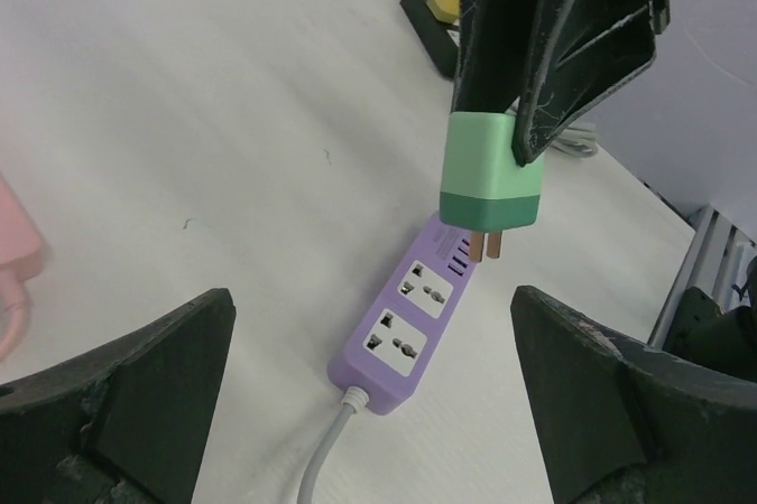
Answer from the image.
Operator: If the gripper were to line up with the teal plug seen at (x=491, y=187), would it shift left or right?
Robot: Pretty sure it's right.
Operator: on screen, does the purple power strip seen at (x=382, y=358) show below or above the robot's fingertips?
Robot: The purple power strip seen at (x=382, y=358) appears below the robot's fingertips in the frame.
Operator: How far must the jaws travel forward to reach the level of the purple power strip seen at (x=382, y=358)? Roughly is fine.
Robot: 5 centimetres forward.
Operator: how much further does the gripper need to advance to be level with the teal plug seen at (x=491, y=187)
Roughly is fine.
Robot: Approx. 5 centimetres.
